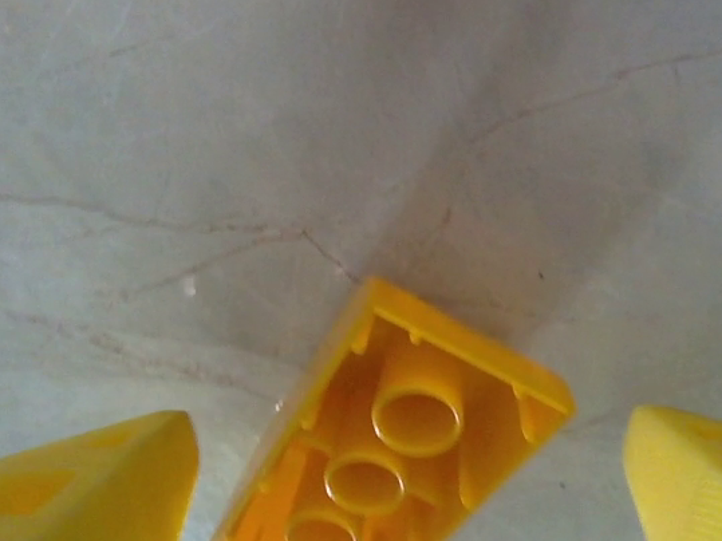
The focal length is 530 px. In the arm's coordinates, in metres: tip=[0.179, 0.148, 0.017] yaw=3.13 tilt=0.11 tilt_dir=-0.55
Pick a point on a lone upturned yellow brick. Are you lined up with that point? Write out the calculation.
Lone upturned yellow brick: at (407, 450)
Going straight down, the gripper lands at: (409, 435)
Gap right in the picture: about 0.001 m
Gap up in the picture: about 0.009 m (as if seen from straight overhead; perspective puts the point's pixel below the landing spot)
Picture right, in the arm's axes = (cos(yaw), sin(yaw)) = (cos(3.13), sin(3.13)) = (-1.000, 0.012)
Picture up, in the arm's axes = (-sin(yaw), cos(yaw)) = (-0.012, -1.000)
Move = gap right * picture right + gap up * picture up = 0.001 * (-1.000, 0.012) + 0.009 * (-0.012, -1.000) = (-0.001, -0.009) m
New position = tip + move = (0.179, 0.148) + (-0.001, -0.009) = (0.178, 0.139) m
Distance to move = sqrt((-0.001)^2 + (-0.009)^2) = 0.009 m
Lined up (within 0.02 m)? 0.009 < 0.02, so yes
